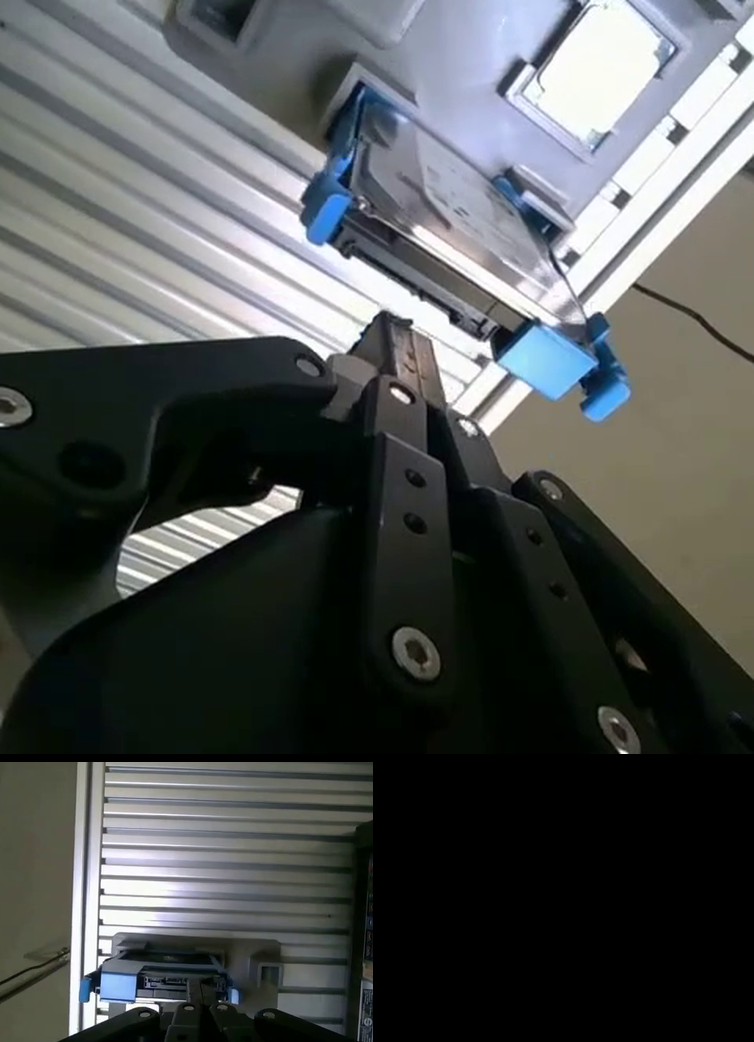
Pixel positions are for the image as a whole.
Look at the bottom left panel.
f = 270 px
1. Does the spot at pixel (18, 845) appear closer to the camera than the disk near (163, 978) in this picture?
no
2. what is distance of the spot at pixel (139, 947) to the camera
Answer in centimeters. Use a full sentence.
In camera coordinates, the spot at pixel (139, 947) has a depth of 31.6 cm.
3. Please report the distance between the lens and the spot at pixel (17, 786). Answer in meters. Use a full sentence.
The distance between the lens and the spot at pixel (17, 786) is 1.150 m.
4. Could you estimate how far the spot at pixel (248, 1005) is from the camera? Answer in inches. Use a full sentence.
The spot at pixel (248, 1005) has a depth from the camera of 13.7 in.
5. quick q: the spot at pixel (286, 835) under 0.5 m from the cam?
yes
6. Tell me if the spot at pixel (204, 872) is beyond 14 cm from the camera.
yes
